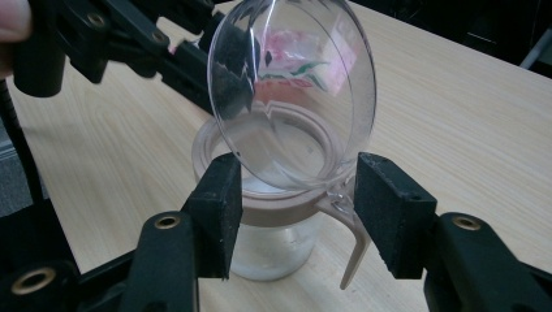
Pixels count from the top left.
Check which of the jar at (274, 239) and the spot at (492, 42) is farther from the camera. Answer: the spot at (492, 42)
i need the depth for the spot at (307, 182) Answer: around 12.6cm
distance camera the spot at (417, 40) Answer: around 47.2cm
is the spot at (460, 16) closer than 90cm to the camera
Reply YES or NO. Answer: NO
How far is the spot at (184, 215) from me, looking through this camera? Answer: around 6.8cm
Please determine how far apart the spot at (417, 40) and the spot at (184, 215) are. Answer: around 52.4cm
